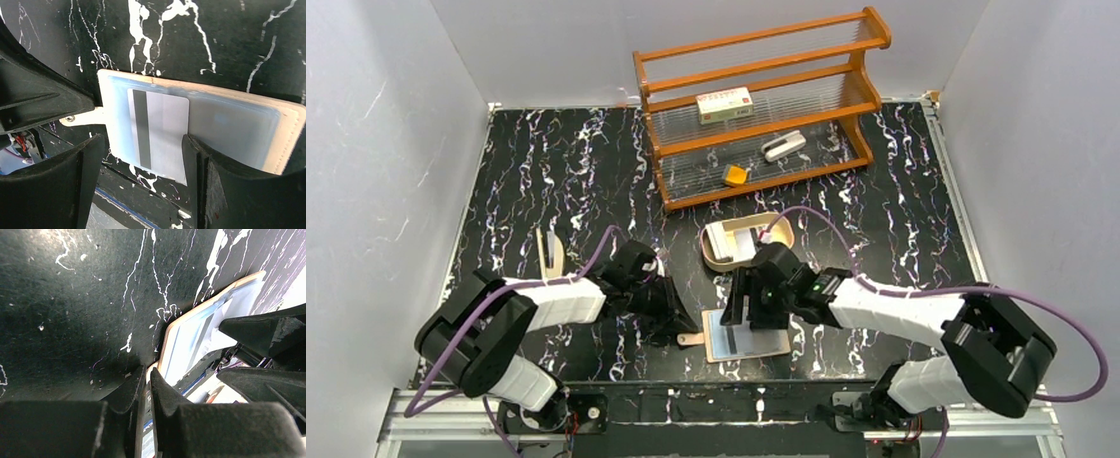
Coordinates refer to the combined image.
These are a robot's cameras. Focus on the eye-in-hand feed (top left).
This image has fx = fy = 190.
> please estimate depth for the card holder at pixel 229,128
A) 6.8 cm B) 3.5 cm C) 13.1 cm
C) 13.1 cm
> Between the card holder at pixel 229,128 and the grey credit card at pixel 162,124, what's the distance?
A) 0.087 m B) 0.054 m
B) 0.054 m
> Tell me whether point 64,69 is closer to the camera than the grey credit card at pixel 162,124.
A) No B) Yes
A) No
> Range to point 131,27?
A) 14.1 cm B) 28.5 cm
A) 14.1 cm
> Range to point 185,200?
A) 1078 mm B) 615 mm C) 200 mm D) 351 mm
C) 200 mm
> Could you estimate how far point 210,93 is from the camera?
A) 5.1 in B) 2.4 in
A) 5.1 in
